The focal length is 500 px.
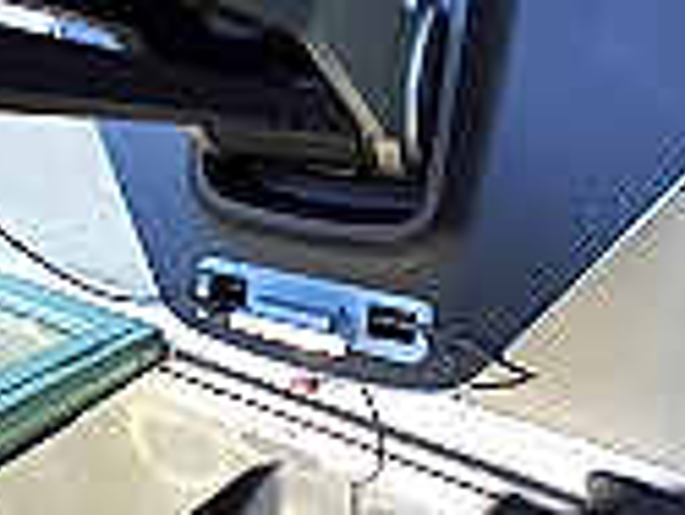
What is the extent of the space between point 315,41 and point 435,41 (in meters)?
0.111

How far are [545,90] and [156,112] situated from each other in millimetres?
275

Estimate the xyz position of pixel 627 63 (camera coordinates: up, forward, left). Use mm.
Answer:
(131, 321, -192)

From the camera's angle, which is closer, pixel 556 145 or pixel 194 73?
pixel 194 73

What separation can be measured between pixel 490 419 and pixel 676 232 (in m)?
0.374

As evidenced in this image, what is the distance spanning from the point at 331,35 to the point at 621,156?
0.218m

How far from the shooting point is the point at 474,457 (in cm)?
77.3

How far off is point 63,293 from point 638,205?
44.59 inches

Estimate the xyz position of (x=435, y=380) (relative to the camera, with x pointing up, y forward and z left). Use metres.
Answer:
(-0.101, 0.399, -0.076)

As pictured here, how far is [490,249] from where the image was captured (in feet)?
1.200

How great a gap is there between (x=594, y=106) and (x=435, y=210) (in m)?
0.129

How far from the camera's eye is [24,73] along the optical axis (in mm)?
124

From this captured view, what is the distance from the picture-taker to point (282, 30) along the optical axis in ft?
0.727

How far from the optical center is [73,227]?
1047 millimetres

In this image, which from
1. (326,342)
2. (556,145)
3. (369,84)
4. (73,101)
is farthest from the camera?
(326,342)

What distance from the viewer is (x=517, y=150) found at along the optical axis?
350mm

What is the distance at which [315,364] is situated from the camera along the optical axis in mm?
445

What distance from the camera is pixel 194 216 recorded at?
0.482m

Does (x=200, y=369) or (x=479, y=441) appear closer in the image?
(x=479, y=441)

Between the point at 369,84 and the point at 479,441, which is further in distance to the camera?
the point at 479,441

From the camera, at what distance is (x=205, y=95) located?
18.7 cm

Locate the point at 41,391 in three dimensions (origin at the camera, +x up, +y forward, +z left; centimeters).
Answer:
(-21.3, 81.0, 47.5)

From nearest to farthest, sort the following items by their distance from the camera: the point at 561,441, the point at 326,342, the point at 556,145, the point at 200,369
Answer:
1. the point at 556,145
2. the point at 326,342
3. the point at 561,441
4. the point at 200,369
